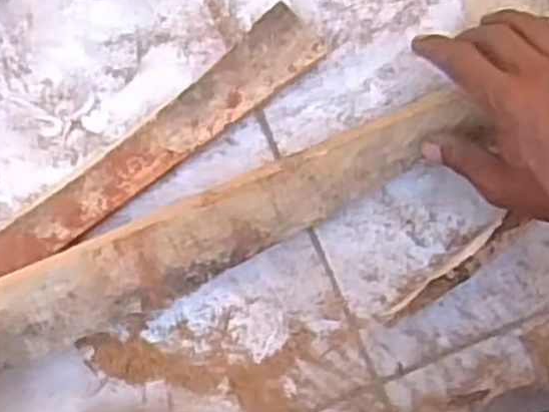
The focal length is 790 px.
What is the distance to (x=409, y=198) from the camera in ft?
1.722

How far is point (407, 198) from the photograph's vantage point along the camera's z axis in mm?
525

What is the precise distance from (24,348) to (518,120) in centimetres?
32.5

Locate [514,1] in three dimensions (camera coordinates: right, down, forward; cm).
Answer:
(15.9, -13.5, 52.7)

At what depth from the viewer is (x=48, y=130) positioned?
0.536 m

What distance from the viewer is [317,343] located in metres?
0.527

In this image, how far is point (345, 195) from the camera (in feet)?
1.658

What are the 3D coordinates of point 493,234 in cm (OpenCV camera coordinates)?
(13.9, 1.8, 50.7)

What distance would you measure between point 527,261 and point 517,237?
0.029 meters

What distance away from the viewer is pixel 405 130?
0.496 m

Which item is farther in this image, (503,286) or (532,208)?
(503,286)

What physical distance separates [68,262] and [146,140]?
93mm

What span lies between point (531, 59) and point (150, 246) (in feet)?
0.815

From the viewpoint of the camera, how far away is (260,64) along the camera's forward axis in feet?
1.682

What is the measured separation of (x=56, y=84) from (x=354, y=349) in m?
0.267

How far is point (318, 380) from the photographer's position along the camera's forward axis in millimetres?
525

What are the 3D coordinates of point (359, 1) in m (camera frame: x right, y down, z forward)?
(0.056, -0.136, 0.530)

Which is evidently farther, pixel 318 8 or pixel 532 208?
pixel 318 8

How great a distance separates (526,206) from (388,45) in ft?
0.508

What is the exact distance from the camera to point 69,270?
48.4 centimetres
